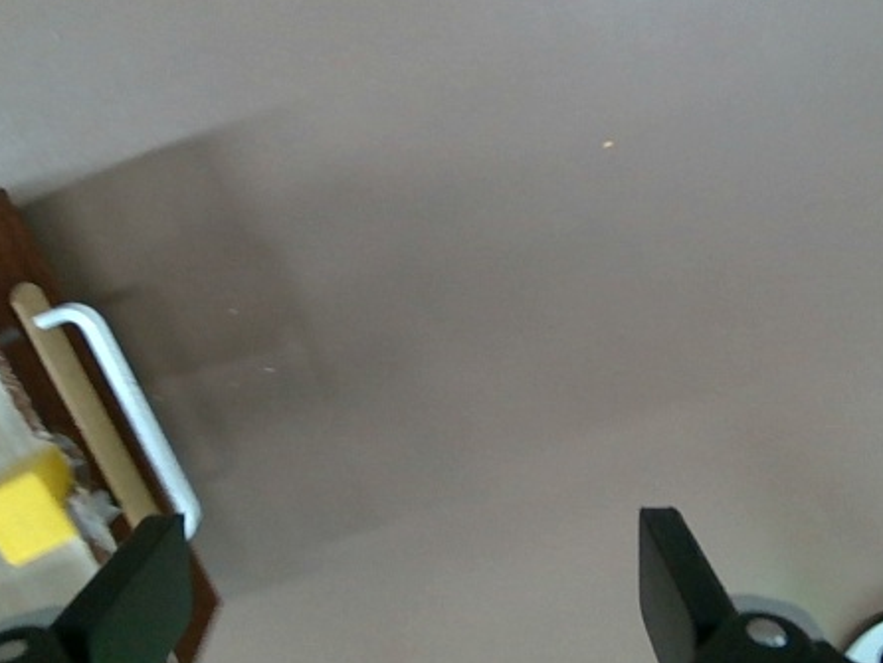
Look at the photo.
remaining TCP advance to the handle at (125, 400)?
[1] 29.6 cm
[2] 62.6 cm
1
Is the handle at (125, 400) sitting left or right of the fingertips?
[1] left
[2] right
1
